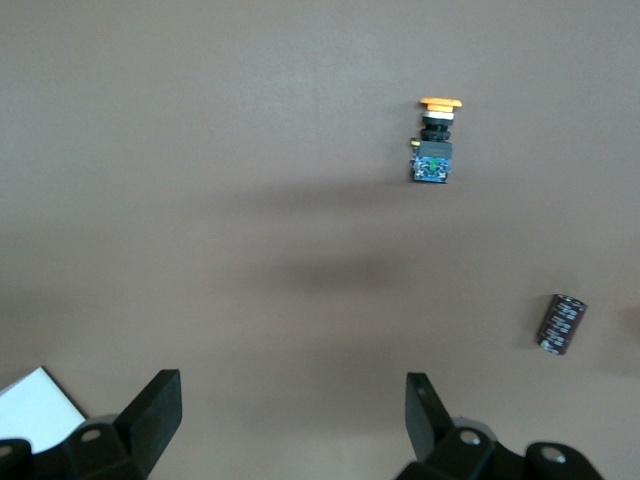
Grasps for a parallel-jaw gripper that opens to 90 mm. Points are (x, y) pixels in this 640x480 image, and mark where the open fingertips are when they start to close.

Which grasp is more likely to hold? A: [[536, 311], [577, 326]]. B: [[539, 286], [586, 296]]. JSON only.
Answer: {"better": "A", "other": "slips"}

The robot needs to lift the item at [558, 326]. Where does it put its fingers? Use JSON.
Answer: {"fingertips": [[539, 353], [568, 285]]}

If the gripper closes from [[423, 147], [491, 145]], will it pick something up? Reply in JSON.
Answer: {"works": false, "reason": "finger_hits_object"}

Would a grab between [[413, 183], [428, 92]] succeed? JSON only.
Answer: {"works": true}

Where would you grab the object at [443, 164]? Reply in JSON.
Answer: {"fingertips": [[399, 138], [458, 142]]}

